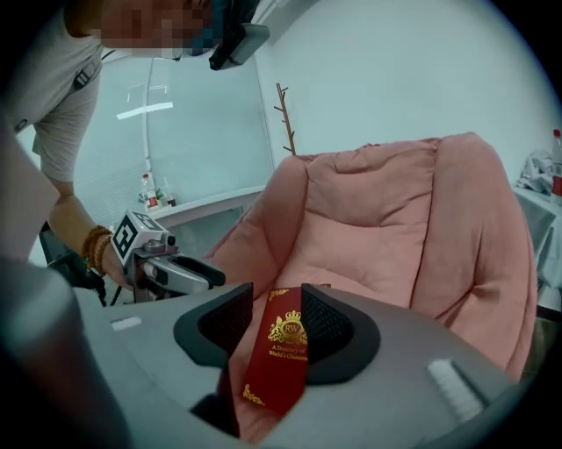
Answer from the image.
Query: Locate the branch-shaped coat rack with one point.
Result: (286, 117)
